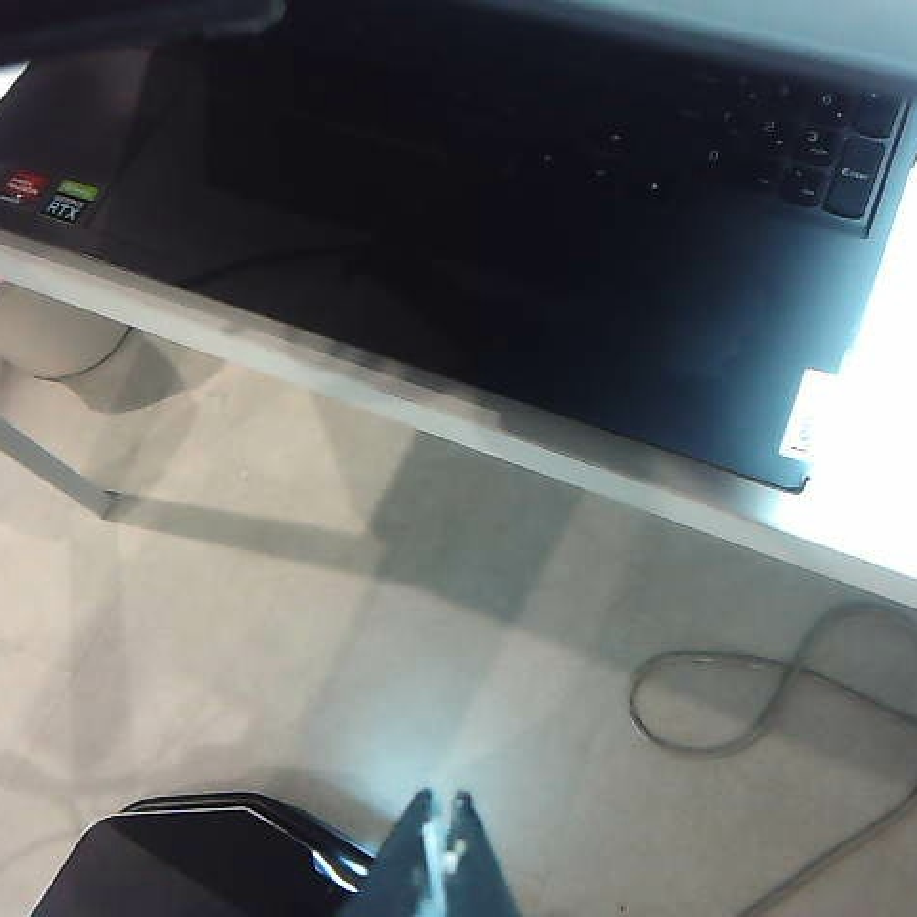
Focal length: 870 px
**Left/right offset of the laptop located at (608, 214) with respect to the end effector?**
3.5 cm to the right

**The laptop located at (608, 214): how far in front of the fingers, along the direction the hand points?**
about 24.3 cm

